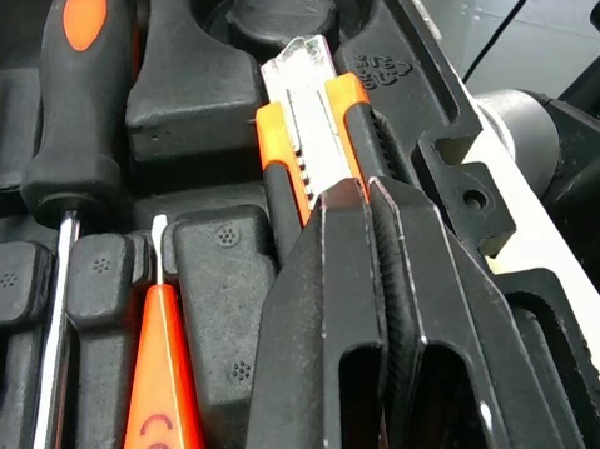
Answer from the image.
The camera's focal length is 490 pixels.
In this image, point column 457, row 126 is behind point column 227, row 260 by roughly 2.5 cm.
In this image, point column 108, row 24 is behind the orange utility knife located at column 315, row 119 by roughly 2.8 cm.
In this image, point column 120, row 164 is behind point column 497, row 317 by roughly 7.1 cm.
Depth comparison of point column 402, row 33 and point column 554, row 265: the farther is point column 402, row 33.
